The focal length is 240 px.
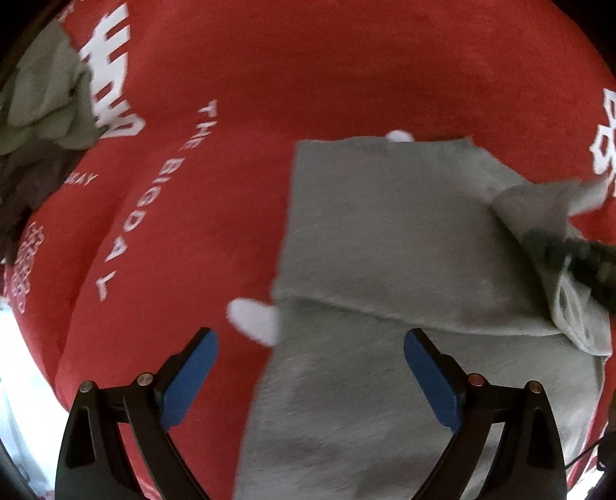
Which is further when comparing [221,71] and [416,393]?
[221,71]

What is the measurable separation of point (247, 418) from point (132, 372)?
11.1 centimetres

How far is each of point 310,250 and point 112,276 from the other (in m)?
0.20

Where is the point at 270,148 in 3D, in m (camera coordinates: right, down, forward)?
(-0.043, -0.124, 0.236)

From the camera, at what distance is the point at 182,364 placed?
77 millimetres

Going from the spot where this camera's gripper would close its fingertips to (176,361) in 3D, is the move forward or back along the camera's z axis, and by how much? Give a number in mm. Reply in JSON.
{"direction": "back", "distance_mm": 53}

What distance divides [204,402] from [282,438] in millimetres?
60

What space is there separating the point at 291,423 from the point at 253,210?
167mm

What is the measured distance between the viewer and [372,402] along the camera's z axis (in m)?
0.12

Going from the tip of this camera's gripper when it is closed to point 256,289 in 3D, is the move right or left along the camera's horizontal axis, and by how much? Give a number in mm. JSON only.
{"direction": "left", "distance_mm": 38}

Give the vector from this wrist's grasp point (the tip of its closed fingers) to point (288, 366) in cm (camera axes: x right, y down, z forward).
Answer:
(-1.3, 2.9, 0.4)

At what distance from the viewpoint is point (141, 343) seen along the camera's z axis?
0.15 metres

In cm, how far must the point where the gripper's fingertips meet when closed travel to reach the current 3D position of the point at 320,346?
2.1

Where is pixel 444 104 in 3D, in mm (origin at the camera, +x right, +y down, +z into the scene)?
(135, -158, 172)

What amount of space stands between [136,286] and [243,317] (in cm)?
11.6

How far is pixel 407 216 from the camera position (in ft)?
0.59

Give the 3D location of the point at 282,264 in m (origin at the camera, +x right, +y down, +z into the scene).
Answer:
(-0.019, 0.002, 0.158)

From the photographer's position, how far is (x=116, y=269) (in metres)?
0.18

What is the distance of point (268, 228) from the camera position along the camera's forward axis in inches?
7.41

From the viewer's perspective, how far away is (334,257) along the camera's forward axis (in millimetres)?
161

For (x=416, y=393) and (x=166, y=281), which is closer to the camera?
(x=416, y=393)

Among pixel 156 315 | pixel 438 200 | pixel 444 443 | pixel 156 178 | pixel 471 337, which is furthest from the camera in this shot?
pixel 156 178

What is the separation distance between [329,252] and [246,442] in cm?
14.1

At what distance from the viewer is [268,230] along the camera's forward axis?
0.19 metres

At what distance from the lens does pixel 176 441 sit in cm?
12.0

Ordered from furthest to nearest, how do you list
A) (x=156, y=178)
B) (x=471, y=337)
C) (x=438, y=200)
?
(x=156, y=178) > (x=438, y=200) > (x=471, y=337)

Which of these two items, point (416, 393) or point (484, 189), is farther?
point (484, 189)
